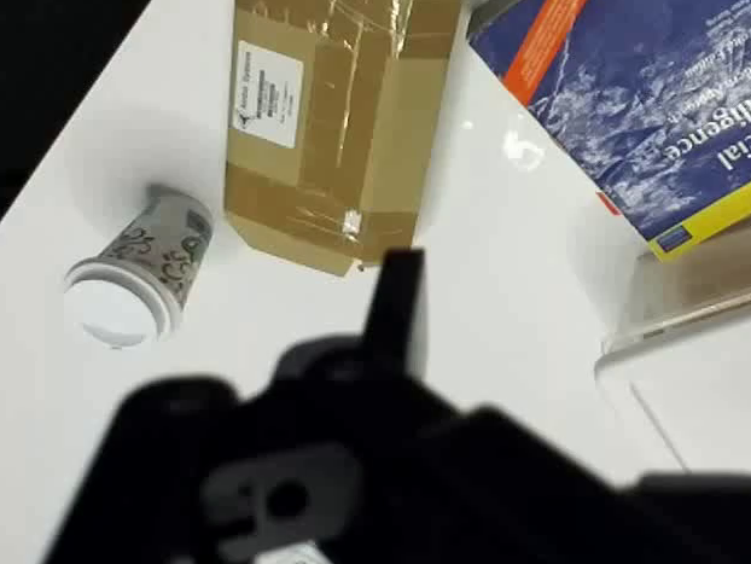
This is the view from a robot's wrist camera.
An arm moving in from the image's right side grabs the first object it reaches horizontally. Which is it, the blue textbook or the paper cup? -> The blue textbook
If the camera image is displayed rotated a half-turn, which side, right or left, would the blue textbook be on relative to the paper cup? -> Left
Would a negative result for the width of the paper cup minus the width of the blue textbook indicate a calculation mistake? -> No
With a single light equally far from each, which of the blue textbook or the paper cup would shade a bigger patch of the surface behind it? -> The blue textbook
